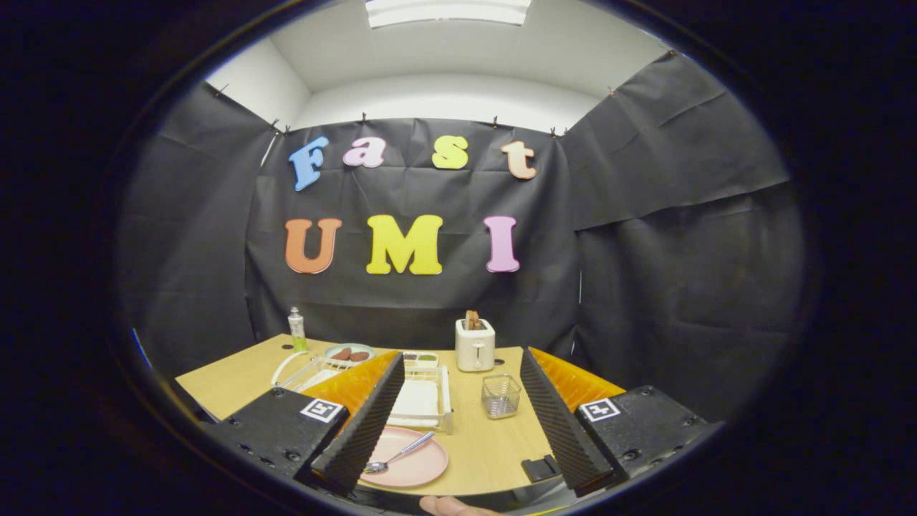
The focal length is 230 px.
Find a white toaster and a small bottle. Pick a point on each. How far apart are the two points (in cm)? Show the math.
White toaster: pixel (475, 343), depth: about 69.7 cm
Small bottle: pixel (296, 330), depth: about 64.1 cm
Difference in the image plane: about 64.6 cm
Depth difference = 69.7 - 64.1 = 5.6 cm
Total distance = sqrt(difference in the image plane^2 + depth difference^2) = sqrt(64.6^2 + 5.6^2) = 64.8 cm
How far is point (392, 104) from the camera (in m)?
1.07
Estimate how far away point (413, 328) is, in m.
1.00
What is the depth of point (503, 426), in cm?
37.5
